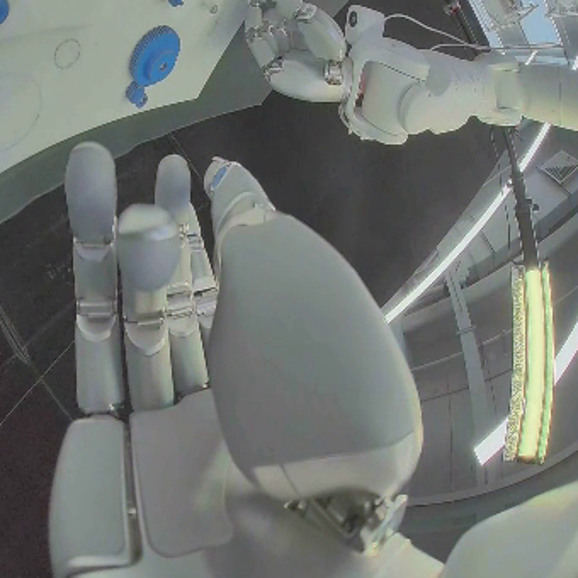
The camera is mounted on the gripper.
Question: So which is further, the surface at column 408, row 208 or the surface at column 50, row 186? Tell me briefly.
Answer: The surface at column 408, row 208 is further away.

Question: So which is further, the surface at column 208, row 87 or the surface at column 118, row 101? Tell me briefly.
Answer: The surface at column 208, row 87 is further away.

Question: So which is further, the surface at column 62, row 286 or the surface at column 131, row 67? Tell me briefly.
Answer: The surface at column 62, row 286 is further away.

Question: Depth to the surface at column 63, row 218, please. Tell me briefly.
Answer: Approximately 47.7 centimeters.

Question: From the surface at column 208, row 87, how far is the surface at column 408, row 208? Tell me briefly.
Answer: I get 94.7 centimeters.

